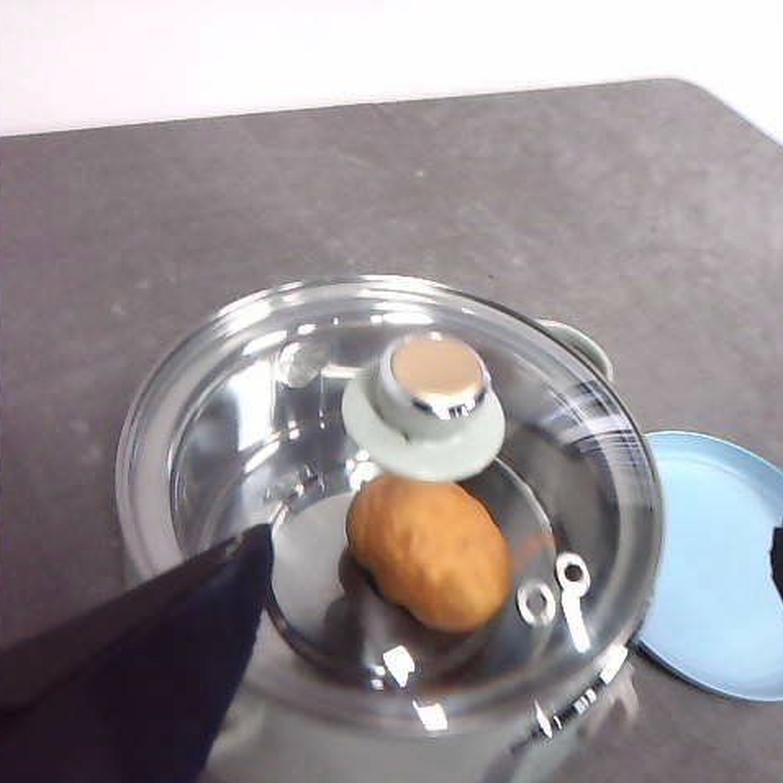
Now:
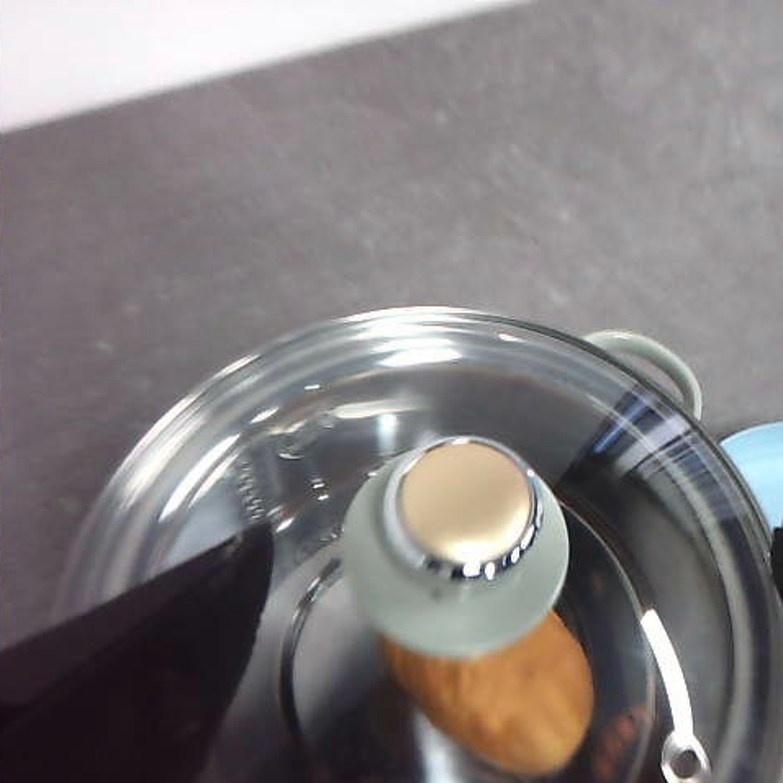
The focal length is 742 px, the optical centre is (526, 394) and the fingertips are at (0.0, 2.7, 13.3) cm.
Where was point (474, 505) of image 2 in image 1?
[442, 377]
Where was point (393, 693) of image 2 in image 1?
[351, 578]
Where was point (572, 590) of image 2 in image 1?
[498, 512]
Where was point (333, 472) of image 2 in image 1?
[307, 414]
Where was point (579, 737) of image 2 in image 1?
[498, 599]
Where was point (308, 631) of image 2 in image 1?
[288, 528]
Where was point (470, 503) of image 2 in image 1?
[439, 375]
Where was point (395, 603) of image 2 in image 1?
[380, 442]
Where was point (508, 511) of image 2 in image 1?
[464, 383]
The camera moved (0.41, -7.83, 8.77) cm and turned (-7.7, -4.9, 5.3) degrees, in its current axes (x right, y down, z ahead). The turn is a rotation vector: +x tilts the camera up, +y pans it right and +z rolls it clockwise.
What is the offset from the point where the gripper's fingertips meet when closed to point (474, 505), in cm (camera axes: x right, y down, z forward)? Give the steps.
In image 1: (442, 377)
Lens distortion: small
Corrected for the turn = (442, 377) rotated by (7.7, 4.9, -5.3) degrees = (499, 282)
Shift in y = 282 - 505 = -223 px
Pixels from centre = 282 - 394 = -112 px
Depth = (focal length × move down - pixels from centre × move ahead) / shift = (742 × (-7.83) - (-112) × 8.77) / (-223) = (-5809.86 - (-982.24)) / (-223) = -4827.62 / (-223) = 21.6 cm
Right of the camera = (x - centre x) × depth / focal length = (474 - 526) × 21.6 / 742 = -1.5 cm
Down from the camera = (y - centre y) × depth / focal length = (505 - 394) × 21.6 / 742 = 3.2 cm
From the fingertips = (right, down, depth) - fingertips = (-1.5, 3.2, 21.6) - (0.0, 2.7, 13.3) = (-1.5, 0.5, 8.3) cm
Between the fingers? no
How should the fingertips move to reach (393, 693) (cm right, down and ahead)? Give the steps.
In image 1: (351, 578)
Lens distortion: small
Corrected for the turn = (351, 578) rotated by (7.7, 4.9, -5.3) degrees = (433, 485)
Shift in y = 485 - 693 = -208 px
Pixels from centre = 485 - 394 = 91 px
Depth = (focal length × move down - pixels from centre × move ahead) / shift = (742 × (-7.83) - 91 × 8.77) / (-208) = (-5809.86 - 798.07) / (-208) = -6607.93 / (-208) = 31.8 cm
Right of the camera = (x - centre x) × depth / focal length = (393 - 526) × 31.8 / 742 = -5.7 cm
Down from the camera = (y - centre y) × depth / focal length = (693 - 394) × 31.8 / 742 = 12.8 cm
From the fingertips = (right, down, depth) - fingertips = (-5.7, 12.8, 31.8) - (0.0, 2.7, 13.3) = (-5.7, 10.1, 18.5) cm
Between the fingers? no
